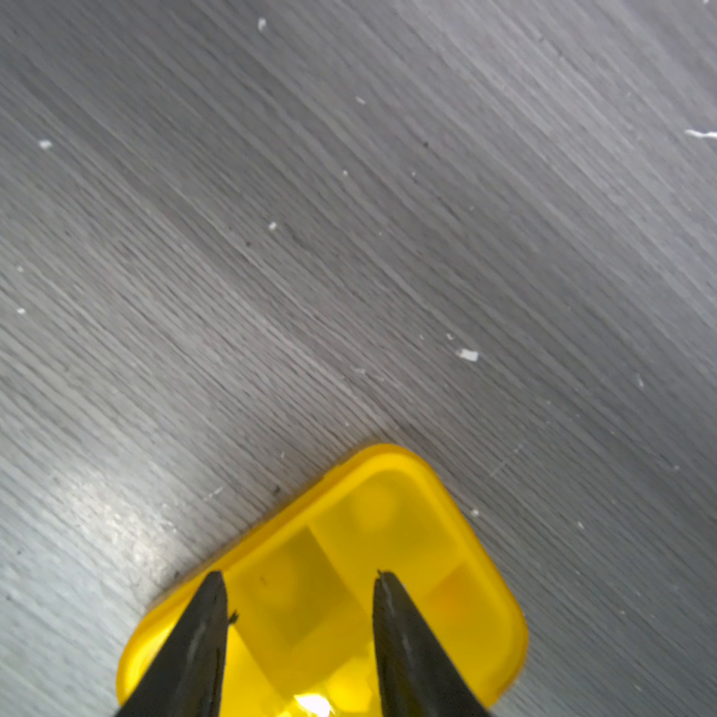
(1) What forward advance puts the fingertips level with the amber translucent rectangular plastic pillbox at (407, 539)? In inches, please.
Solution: Around 0.6 in to go.
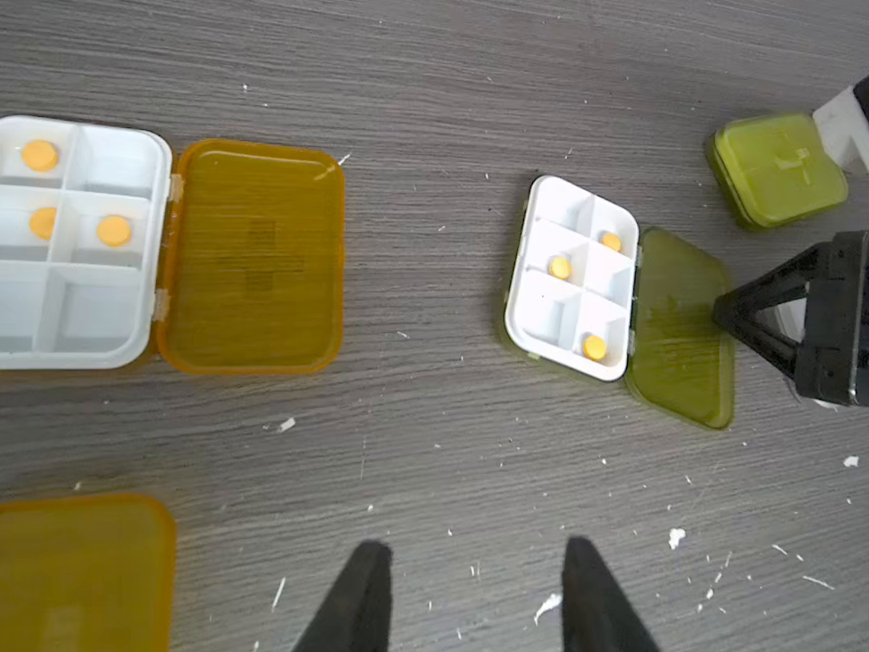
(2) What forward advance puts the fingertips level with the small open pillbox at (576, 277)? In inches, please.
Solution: Around 7.3 in to go.
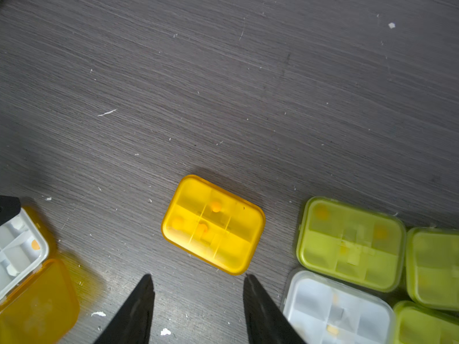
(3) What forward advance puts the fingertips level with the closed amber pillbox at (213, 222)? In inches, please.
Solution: Around 3.6 in to go.
